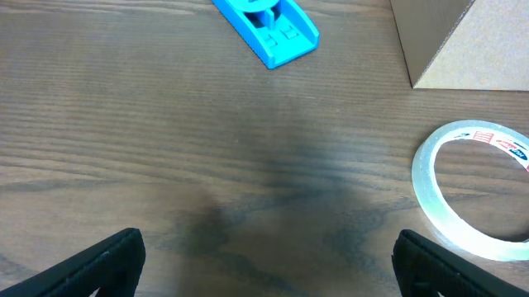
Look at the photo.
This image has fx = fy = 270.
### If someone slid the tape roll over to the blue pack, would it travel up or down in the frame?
Up

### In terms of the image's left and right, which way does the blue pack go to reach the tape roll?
Right

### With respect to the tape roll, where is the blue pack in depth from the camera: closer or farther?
Farther

